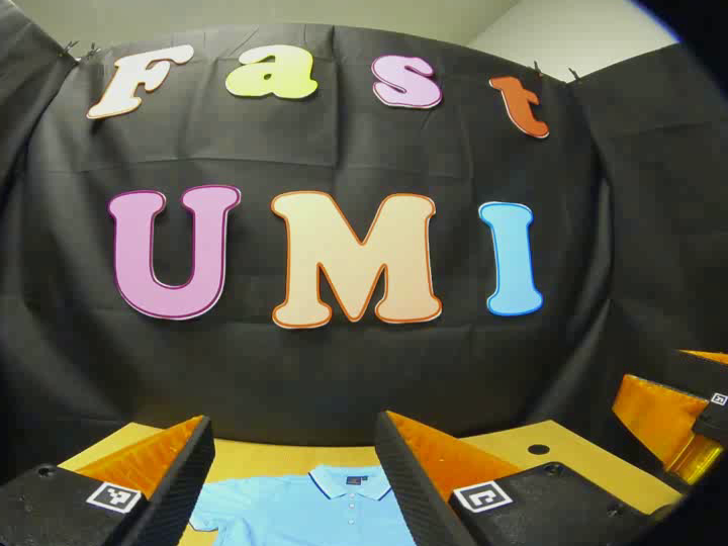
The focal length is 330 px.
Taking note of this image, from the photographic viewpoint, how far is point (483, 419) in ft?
2.13

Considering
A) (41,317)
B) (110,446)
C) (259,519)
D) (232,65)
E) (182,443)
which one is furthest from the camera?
(232,65)

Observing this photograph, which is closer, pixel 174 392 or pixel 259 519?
pixel 259 519

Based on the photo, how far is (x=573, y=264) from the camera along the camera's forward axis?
2.200 feet

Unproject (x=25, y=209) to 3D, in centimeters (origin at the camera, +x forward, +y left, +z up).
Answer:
(48.8, 88.7, 21.1)

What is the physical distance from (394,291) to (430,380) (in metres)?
0.23

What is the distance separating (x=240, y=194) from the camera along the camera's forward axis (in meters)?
0.61

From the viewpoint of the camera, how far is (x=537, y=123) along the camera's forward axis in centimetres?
75.0

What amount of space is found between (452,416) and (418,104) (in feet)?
2.83

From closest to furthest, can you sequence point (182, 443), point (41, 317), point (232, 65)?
1. point (182, 443)
2. point (41, 317)
3. point (232, 65)

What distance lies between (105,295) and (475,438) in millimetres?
904

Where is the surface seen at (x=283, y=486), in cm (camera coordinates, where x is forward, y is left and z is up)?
(42.2, 11.3, -41.1)

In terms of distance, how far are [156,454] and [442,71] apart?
107.6 cm

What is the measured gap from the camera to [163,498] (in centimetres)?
5.8

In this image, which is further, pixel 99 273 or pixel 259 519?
pixel 99 273

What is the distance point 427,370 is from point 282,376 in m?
0.29

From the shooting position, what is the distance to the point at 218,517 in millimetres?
313

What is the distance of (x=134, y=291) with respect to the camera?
0.54m

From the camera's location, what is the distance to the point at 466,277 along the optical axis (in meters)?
0.66

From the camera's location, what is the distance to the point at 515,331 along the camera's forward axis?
65.9cm

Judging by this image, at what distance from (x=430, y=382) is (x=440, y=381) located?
0.02 meters

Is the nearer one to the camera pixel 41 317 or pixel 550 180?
pixel 41 317

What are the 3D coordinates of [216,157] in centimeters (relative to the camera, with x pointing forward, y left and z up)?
(62.0, 31.3, 29.7)
